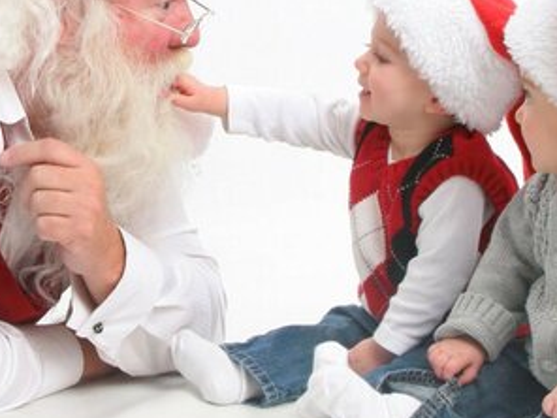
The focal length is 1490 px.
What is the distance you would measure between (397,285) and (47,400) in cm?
71

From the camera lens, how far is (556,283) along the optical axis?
255 cm

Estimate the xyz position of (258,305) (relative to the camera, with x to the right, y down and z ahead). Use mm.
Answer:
(-50, 245, 3784)

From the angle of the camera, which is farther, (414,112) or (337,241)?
(337,241)

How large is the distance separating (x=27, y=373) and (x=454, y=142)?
3.00ft

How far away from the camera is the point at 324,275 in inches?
163

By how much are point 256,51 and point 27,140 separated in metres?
2.31

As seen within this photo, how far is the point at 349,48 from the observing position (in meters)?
5.05

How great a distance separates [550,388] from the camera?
2.62 m

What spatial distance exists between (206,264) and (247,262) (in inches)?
43.6

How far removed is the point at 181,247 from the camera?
3.15 m

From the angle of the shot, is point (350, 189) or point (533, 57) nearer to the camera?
point (533, 57)

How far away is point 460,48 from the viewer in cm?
271

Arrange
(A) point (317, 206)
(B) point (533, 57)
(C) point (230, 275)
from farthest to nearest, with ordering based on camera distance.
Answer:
1. (A) point (317, 206)
2. (C) point (230, 275)
3. (B) point (533, 57)

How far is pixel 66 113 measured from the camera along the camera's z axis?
2.86 meters

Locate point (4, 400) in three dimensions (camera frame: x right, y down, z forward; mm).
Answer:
(-505, 352, 2738)

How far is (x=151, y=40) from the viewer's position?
290 centimetres

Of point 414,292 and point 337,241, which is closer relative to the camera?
point 414,292

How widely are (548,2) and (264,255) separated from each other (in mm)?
1993

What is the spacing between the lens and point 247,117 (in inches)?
122

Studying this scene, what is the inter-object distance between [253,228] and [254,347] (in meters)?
1.75

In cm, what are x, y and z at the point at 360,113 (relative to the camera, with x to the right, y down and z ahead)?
(16, -19, 293)

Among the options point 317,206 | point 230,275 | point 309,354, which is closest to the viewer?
point 309,354
